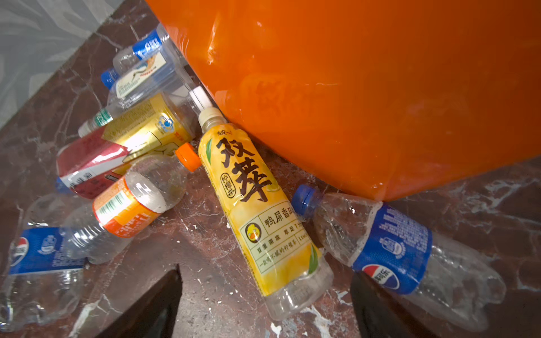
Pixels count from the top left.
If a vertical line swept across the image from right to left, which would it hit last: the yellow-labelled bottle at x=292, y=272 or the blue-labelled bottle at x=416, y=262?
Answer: the yellow-labelled bottle
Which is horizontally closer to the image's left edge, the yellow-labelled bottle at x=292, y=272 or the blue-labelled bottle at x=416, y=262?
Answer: the yellow-labelled bottle
